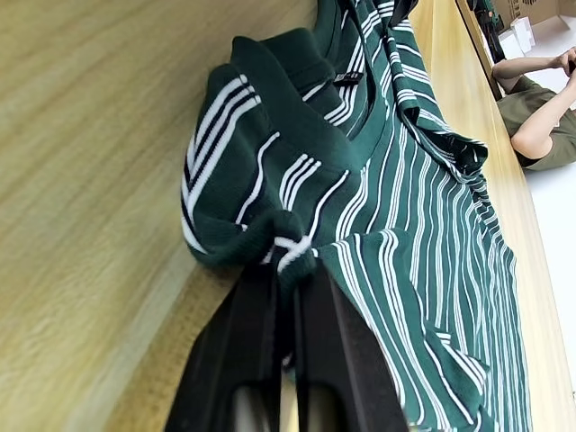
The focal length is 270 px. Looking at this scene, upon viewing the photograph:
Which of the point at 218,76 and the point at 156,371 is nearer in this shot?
the point at 156,371

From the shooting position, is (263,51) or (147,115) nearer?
(147,115)

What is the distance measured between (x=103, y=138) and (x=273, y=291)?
0.057 meters

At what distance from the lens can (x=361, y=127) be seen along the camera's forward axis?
0.163 metres

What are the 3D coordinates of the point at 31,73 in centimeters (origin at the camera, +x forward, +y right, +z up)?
(6.0, -5.8, 3.6)

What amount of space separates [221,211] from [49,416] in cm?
5.8

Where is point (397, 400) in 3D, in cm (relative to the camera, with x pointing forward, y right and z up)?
(5.3, 2.1, -3.3)

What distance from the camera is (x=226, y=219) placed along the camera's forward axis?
83 millimetres

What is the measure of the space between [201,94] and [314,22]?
11.5 cm

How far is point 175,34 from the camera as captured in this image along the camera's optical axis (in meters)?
0.089

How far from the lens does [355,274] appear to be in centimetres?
12.1

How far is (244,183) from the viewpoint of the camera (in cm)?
8.8

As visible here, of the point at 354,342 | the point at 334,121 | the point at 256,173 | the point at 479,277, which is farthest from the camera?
the point at 479,277

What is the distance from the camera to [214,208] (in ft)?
0.269

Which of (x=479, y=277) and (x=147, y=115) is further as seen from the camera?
(x=479, y=277)

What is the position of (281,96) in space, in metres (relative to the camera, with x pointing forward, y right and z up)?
(0.108, -0.003, 0.053)

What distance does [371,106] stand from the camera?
0.584 ft

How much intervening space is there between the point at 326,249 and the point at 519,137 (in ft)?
3.623

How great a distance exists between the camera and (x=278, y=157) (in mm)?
105

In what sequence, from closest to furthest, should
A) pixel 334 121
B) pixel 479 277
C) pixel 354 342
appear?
1. pixel 354 342
2. pixel 334 121
3. pixel 479 277

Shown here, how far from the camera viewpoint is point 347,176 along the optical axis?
12.9 cm

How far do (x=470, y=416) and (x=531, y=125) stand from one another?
1.072m

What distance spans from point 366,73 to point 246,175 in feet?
0.467
